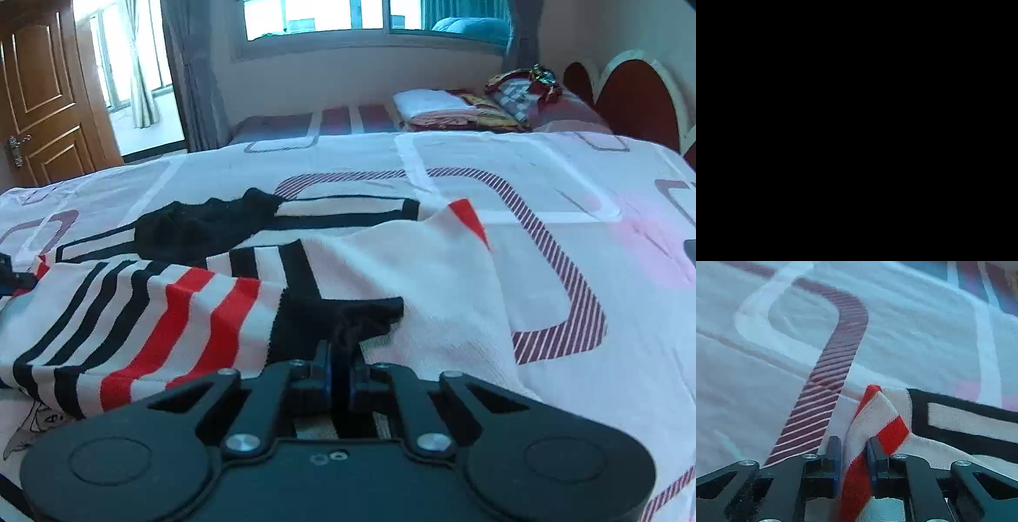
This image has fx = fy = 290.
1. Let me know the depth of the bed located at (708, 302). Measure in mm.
222
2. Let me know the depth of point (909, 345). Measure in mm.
255
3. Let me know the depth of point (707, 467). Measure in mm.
140
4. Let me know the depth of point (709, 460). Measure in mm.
143
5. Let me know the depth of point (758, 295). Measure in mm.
245
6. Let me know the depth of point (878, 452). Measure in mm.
119
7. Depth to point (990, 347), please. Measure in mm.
297
